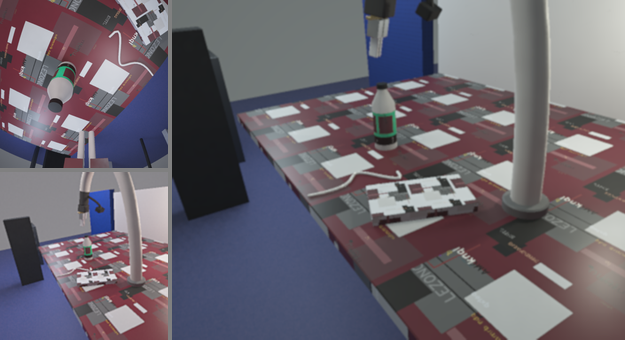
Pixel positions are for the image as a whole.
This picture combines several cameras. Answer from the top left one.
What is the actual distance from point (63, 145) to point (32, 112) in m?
0.315

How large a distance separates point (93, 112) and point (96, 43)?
28.6 cm

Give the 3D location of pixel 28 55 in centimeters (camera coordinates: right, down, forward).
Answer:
(-18.8, -9.7, 35.3)

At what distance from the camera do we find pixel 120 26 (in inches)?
11.89

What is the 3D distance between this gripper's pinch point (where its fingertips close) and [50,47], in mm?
292

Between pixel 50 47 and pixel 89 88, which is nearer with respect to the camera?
pixel 50 47

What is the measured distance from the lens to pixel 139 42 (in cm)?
32.5

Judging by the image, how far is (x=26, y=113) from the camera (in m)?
0.504

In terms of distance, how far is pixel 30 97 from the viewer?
0.449 metres

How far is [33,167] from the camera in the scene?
1586 millimetres

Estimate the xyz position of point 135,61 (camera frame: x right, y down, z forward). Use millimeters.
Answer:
(173, -77, 359)

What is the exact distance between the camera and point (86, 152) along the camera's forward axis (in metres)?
2.409

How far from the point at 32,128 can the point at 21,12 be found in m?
0.567

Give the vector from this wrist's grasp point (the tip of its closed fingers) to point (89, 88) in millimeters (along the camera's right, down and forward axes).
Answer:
(15, -55, 276)

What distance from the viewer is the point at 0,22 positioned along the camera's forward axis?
28.4 centimetres

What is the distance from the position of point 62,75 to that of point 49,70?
0.120 m

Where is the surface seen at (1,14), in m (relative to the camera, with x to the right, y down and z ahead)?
(-0.278, -0.235, 0.269)

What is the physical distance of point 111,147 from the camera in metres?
2.262

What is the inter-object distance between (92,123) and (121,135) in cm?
181.4

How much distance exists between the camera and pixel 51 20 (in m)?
0.296

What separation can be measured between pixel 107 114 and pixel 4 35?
521mm
